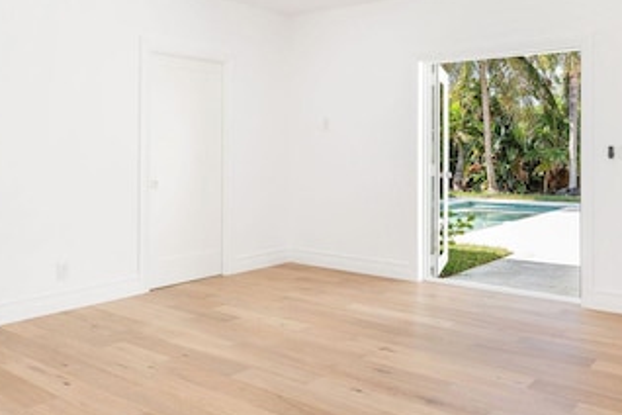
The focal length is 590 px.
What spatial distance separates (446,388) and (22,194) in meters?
3.37

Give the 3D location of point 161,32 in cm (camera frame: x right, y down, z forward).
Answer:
(-128, -156, 534)

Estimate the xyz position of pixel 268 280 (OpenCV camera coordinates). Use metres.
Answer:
(-0.35, 0.67, 5.73)

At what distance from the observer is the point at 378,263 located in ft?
19.0

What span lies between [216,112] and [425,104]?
204 centimetres

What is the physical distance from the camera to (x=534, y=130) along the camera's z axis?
1298 centimetres

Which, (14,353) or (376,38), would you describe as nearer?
(14,353)

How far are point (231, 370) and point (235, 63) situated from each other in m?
3.41

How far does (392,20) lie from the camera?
5510mm

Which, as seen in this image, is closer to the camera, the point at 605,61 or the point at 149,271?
the point at 605,61

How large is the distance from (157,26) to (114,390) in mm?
3238

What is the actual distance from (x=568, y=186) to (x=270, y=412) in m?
12.1

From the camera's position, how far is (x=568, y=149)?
1280 cm

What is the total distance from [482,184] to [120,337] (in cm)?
1140

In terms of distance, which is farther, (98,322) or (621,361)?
(98,322)

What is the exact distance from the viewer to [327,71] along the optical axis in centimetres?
610

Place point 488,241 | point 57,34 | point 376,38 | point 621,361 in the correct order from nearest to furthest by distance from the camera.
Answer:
point 621,361 < point 57,34 < point 376,38 < point 488,241

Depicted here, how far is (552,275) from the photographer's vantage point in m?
5.58

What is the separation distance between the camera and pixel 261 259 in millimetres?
6338

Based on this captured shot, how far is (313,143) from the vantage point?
628 cm

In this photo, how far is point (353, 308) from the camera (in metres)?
4.67

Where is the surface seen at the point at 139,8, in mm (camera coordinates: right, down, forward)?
(-1421, -1712, 5184)

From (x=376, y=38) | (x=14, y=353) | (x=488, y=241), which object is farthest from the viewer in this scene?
(x=488, y=241)
